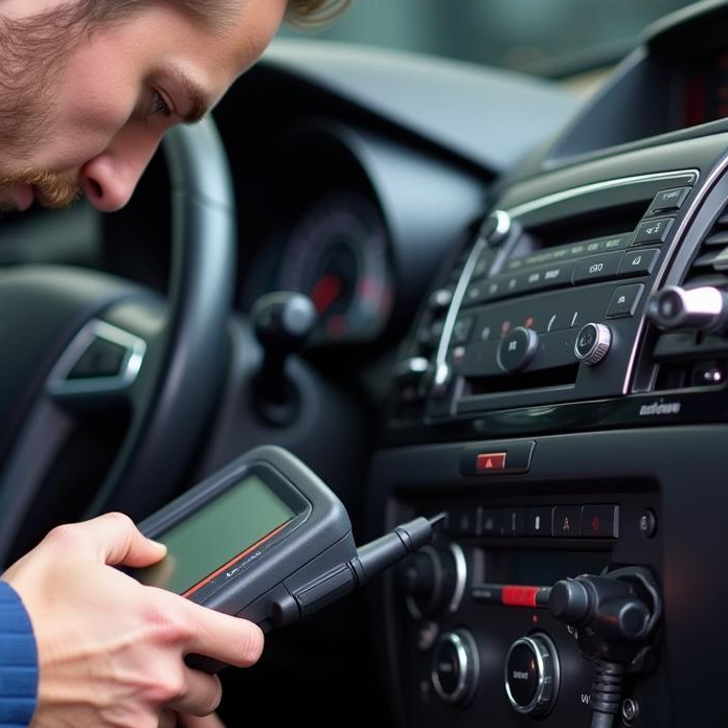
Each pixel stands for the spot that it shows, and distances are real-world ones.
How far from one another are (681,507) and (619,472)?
45mm

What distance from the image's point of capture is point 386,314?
1.27 metres

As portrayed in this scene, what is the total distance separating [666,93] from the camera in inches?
42.1

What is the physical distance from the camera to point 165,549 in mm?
819

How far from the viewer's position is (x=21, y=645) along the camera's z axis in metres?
0.66

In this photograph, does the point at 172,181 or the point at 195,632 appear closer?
the point at 195,632

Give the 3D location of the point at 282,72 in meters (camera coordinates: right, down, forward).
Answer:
(-0.08, -0.29, 1.36)

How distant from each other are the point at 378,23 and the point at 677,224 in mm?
6243

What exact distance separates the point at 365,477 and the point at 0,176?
45cm

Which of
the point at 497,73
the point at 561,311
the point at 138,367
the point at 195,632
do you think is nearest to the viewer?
the point at 195,632

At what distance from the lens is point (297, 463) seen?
34.0 inches

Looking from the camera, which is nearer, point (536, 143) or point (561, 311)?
point (561, 311)

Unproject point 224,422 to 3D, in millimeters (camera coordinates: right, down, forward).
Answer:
(-120, 50, 1164)

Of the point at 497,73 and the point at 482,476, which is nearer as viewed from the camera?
the point at 482,476

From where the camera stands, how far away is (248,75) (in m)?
1.38

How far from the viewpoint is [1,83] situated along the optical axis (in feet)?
2.79

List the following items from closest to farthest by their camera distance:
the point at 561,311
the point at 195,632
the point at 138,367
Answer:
the point at 195,632 < the point at 561,311 < the point at 138,367

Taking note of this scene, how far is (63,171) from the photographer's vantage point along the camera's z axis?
36.0 inches

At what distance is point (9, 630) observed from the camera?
66 centimetres

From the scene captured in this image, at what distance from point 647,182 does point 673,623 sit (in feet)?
0.93

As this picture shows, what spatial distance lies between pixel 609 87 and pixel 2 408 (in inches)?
24.4

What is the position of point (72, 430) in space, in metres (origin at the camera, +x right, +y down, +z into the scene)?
(-0.27, 0.06, 1.24)

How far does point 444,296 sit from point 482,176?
26 centimetres
